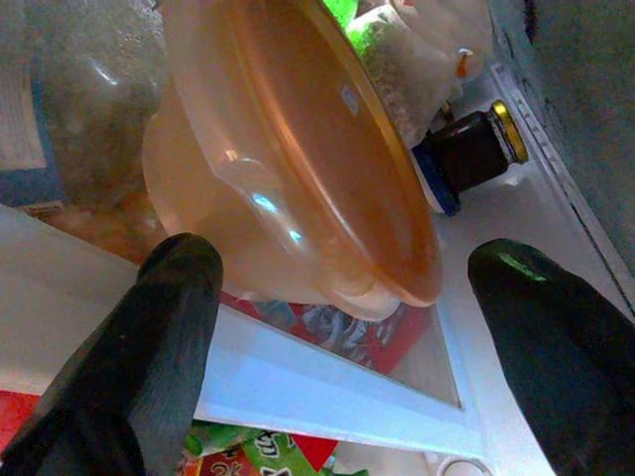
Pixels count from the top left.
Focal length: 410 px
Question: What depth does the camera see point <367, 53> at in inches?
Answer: The depth is 11.5 inches.

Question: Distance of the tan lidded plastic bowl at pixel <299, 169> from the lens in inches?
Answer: 3.3 inches.

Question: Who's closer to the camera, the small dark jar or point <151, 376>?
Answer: Point <151, 376> sits closer.

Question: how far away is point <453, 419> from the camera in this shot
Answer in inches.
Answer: That's 11.8 inches.

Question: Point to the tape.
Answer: I don't see the tape anywhere in the frame.

